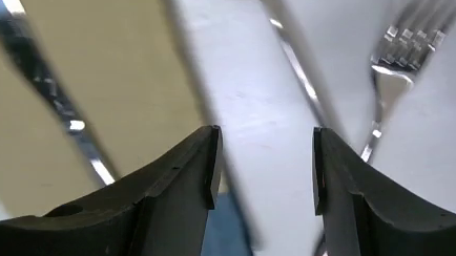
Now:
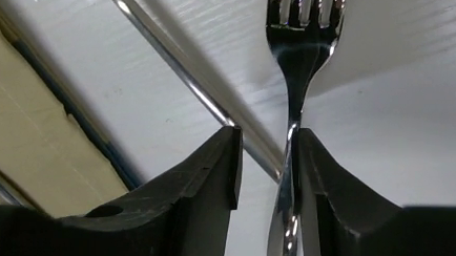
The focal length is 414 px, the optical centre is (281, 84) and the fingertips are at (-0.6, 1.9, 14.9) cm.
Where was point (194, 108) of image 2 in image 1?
[297, 114]
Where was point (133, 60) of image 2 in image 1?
[264, 73]
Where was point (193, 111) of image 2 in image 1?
[295, 116]
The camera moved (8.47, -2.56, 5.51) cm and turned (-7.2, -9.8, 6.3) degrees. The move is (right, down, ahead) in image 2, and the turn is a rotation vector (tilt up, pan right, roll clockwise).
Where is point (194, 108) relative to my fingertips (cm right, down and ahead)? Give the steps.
In image 1: (297, 114)
Lens distortion: small
Without the rotation = (297, 114) rotated by (7.2, 9.8, -6.3) degrees = (369, 56)
Parallax in x = 369 - 194 = 175 px
Pixels from centre = 369 - 281 = 88 px
Depth = (focal length * move right - pixels from centre * move ahead) / parallax = (414 * 8.47 - 88 * 5.51) / 175 = (3506.58 - 484.88) / 175 = 3021.7 / 175 = 17.3 cm
Right of the camera = (x - centre x) * depth / focal length = (194 - 281) * 17.3 / 414 = -3.6 cm
Down from the camera = (y - centre y) * depth / focal length = (108 - 84) * 17.3 / 414 = 1.0 cm
From the fingertips = (right, down, depth) - fingertips = (-3.6, 1.0, 17.3) - (-0.6, 1.9, 14.9) = (-3.0, -0.9, 2.4) cm
Between the fingers? no
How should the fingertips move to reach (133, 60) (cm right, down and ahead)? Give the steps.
In image 1: (264, 73)
Lens distortion: small
Without the rotation = (264, 73) rotated by (7.2, 9.8, -6.3) degrees = (331, 18)
Parallax in x = 331 - 133 = 198 px
Pixels from centre = 331 - 281 = 50 px
Depth = (focal length * move right - pixels from centre * move ahead) / parallax = (414 * 8.47 - 50 * 5.51) / 198 = (3506.58 - 275.5) / 198 = 3231.08 / 198 = 16.3 cm
Right of the camera = (x - centre x) * depth / focal length = (133 - 281) * 16.3 / 414 = -5.8 cm
Down from the camera = (y - centre y) * depth / focal length = (60 - 84) * 16.3 / 414 = -0.9 cm
From the fingertips = (right, down, depth) - fingertips = (-5.8, -0.9, 16.3) - (-0.6, 1.9, 14.9) = (-5.2, -2.8, 1.4) cm
Between the fingers? no
